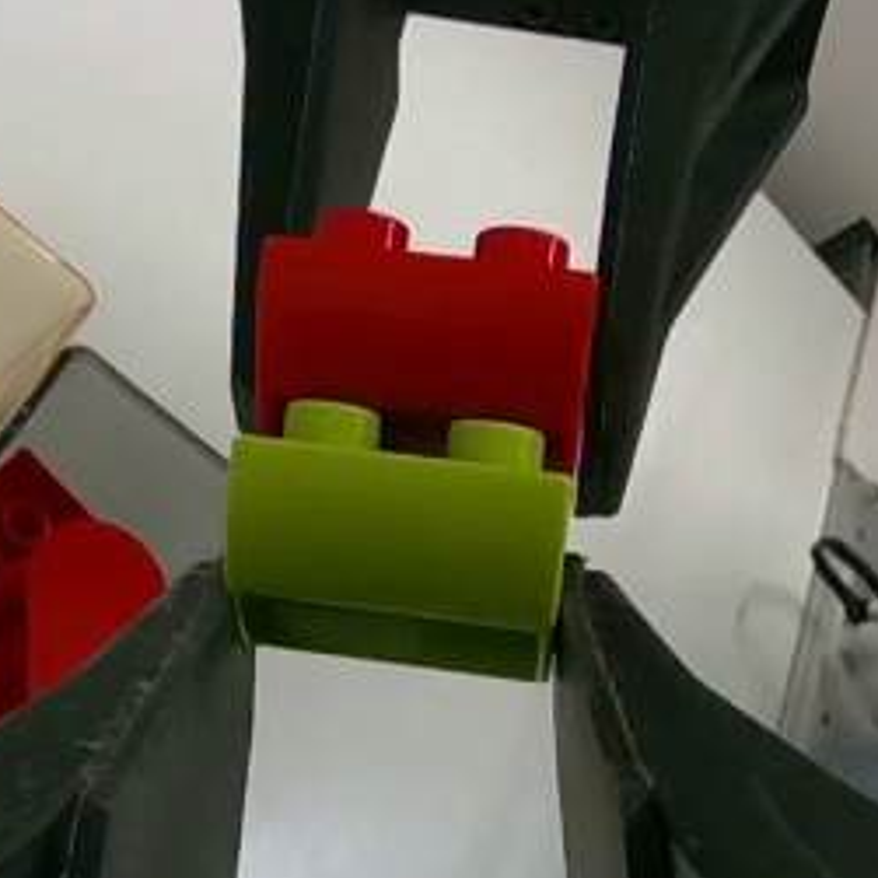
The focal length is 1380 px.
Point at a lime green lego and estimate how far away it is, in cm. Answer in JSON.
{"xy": [362, 550], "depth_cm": 12.7}
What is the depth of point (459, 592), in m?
0.126
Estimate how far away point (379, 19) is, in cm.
16.9
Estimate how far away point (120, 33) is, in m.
0.503
